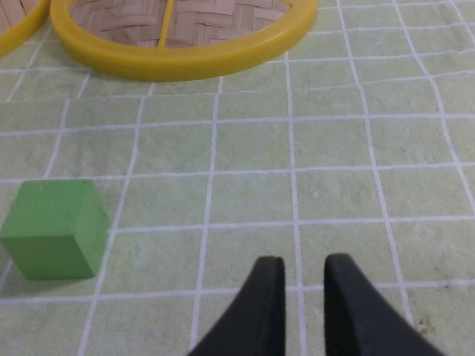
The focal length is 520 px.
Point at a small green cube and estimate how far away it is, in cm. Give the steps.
Location: (55, 228)
Endpoints: (0, 229), (108, 229)
Span in pixels = 108 − 0 = 108 px
Real span ≈ 5.0 cm
Depth = focal length × real span / span in pixels = 520 × 5.0 / 108 = 24.1 cm
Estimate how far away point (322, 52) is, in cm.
39.6
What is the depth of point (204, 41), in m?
0.375
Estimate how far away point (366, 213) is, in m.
0.278
